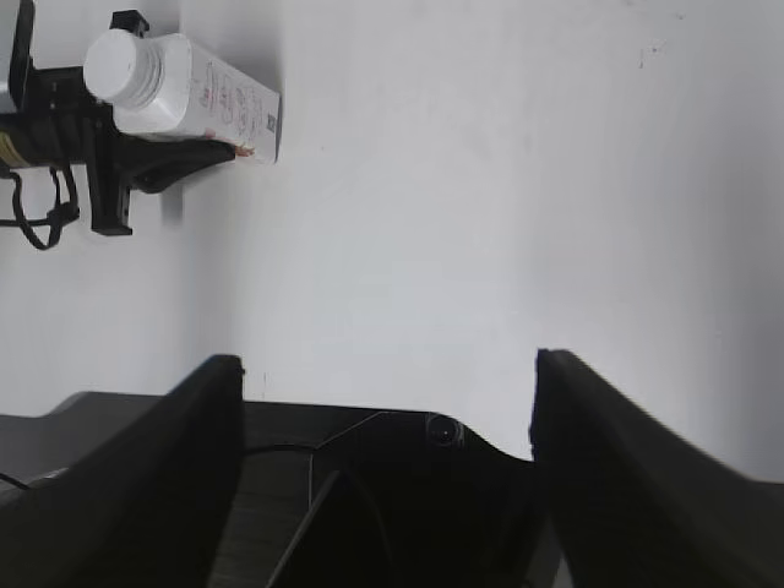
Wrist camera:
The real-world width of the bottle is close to 57 mm.
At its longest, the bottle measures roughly 127 mm.
